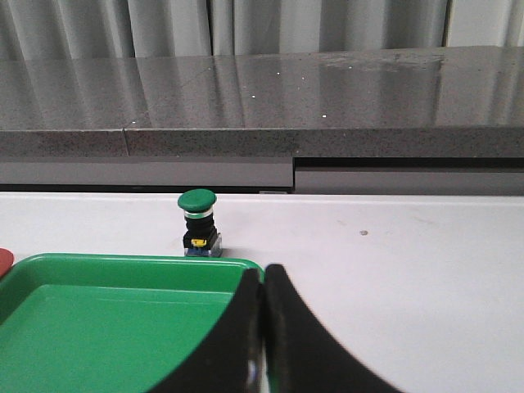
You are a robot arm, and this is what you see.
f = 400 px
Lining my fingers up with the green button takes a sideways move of 6.4 cm left.
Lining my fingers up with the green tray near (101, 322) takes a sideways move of 14.3 cm left.
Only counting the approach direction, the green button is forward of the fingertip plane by 26.6 cm.
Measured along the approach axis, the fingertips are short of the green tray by 19.3 cm.
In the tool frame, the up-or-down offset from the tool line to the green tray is 16.6 cm down.
